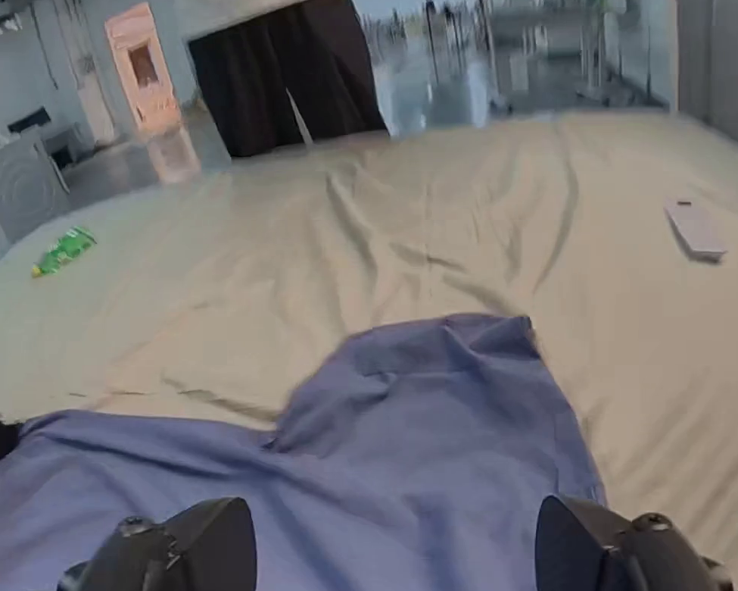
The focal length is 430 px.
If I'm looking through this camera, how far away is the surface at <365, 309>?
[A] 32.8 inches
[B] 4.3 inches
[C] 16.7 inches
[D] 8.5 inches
[C] 16.7 inches
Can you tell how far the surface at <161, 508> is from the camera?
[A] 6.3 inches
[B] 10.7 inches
[B] 10.7 inches
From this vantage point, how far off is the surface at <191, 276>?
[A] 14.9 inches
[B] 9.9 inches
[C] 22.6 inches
[C] 22.6 inches
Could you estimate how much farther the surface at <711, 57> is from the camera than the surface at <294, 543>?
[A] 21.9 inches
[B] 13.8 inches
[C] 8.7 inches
[B] 13.8 inches
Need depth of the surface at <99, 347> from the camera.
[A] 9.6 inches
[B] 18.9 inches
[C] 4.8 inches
[B] 18.9 inches
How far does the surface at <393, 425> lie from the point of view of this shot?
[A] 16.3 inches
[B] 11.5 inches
[B] 11.5 inches
